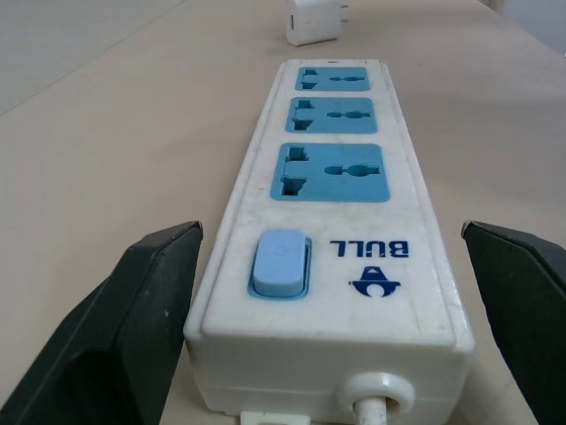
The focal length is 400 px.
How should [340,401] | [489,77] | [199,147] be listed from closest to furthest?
[340,401], [199,147], [489,77]

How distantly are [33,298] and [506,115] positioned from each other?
0.231 metres

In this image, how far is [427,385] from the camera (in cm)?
7.9

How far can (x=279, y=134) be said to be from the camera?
0.140 m

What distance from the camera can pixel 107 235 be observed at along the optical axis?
5.68 inches

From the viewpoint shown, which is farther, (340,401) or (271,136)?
(271,136)

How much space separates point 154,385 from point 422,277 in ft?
0.187

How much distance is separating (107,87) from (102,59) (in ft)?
0.214

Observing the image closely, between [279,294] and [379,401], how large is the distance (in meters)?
0.029

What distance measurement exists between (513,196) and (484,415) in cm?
9.5

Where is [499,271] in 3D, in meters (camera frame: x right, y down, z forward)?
(0.046, 0.013, 0.083)

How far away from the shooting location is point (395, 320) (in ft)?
0.250

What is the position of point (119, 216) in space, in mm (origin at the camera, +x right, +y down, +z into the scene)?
(-62, 1, 154)

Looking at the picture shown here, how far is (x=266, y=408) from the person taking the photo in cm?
9.1

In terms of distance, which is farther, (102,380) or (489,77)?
(489,77)

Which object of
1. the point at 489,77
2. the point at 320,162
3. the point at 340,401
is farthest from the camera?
the point at 489,77

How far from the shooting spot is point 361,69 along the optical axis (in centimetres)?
19.1

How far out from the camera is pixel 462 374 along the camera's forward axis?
76mm

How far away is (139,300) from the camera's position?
0.219 ft

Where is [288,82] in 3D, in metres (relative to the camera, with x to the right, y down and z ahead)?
(0.003, -0.059, 0.180)

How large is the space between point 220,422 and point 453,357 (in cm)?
5.5

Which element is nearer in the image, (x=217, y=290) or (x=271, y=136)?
(x=217, y=290)

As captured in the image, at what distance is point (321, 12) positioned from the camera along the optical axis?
312 millimetres
